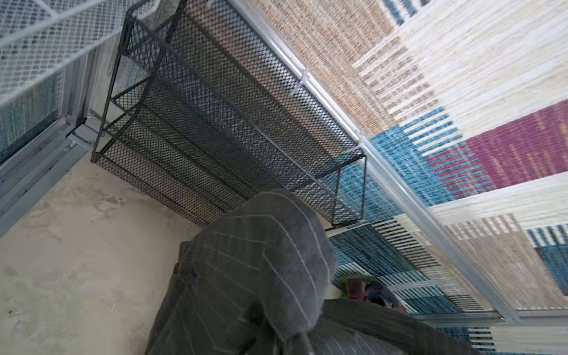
Query: I'm wondering how far point (244, 100) is from point (83, 160).
A. 338 millimetres
B. 195 millimetres
Result: A.
Query: Please tell me whether point (551, 334) or point (83, 160) is farther from the camera.
A. point (551, 334)
B. point (83, 160)
Result: A.
Query: Point (244, 100) vs point (446, 199): is the first one farther from the camera?
A. Yes
B. No
Result: B.
Query: Determine whether point (304, 79) is positioned farther from the camera than point (414, 169).
A. Yes
B. No
Result: B.
